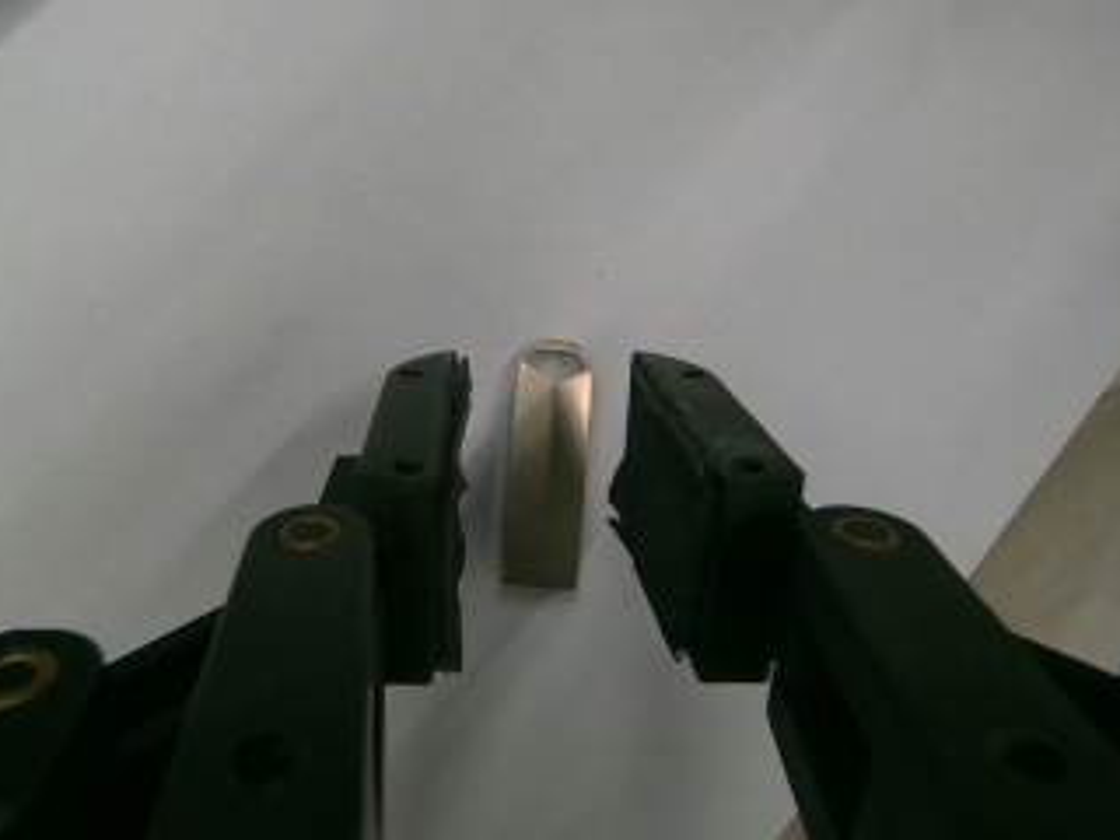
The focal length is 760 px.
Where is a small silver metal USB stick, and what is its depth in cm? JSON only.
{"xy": [547, 463], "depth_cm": 11.8}
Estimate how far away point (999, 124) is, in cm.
14.1
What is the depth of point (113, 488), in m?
0.115
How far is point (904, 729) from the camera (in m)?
0.052
